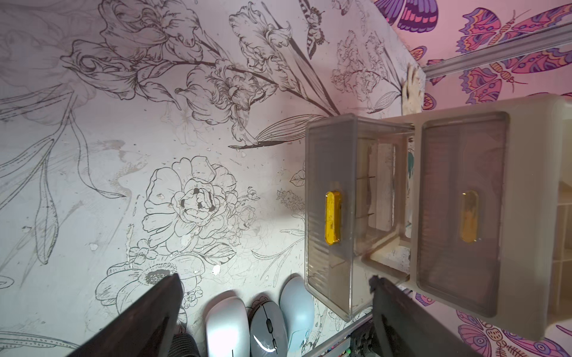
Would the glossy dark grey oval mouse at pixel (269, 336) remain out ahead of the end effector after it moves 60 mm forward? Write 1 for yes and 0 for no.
1

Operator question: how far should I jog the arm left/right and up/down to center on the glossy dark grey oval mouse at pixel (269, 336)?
Before approaching the glossy dark grey oval mouse at pixel (269, 336), the arm must first move 10 mm left and 228 mm down.

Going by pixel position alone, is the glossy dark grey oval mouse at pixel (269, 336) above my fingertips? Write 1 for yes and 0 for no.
0.

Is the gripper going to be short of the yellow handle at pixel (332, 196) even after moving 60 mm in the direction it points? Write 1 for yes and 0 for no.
1

